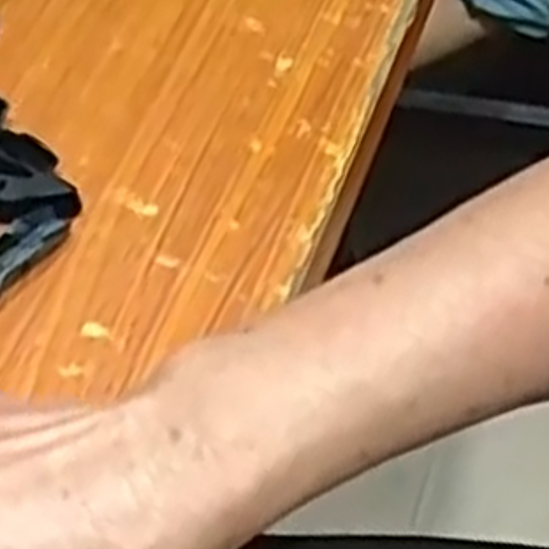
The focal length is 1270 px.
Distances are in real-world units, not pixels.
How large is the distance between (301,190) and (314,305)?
140 mm

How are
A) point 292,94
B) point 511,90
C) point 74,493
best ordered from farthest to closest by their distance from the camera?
point 511,90, point 292,94, point 74,493

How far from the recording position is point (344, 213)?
0.48 metres

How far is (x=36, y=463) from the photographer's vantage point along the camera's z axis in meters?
0.33

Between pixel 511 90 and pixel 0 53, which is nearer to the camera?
pixel 0 53

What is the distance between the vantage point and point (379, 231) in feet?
3.06

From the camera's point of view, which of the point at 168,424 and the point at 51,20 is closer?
the point at 168,424

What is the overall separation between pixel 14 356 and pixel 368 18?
20.9 centimetres

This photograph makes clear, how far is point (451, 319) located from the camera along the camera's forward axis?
13.35 inches

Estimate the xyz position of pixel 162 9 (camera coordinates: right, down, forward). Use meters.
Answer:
(-0.049, -0.116, 0.550)

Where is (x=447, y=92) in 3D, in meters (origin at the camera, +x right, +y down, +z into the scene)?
(0.120, -0.126, 0.870)

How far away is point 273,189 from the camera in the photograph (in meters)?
0.49

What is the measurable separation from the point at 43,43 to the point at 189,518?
0.28m

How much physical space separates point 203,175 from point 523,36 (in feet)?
1.45

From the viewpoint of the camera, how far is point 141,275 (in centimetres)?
47.1

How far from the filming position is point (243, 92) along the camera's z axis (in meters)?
0.52

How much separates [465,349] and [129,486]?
9.4cm

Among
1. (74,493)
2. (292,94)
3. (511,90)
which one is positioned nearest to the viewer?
(74,493)

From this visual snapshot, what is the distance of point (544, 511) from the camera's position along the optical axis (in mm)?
796

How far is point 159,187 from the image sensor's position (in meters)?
0.49

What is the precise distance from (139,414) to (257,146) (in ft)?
0.61

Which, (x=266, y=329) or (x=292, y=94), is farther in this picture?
(x=292, y=94)

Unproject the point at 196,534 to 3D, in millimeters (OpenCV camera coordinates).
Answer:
(-20, 65, 324)
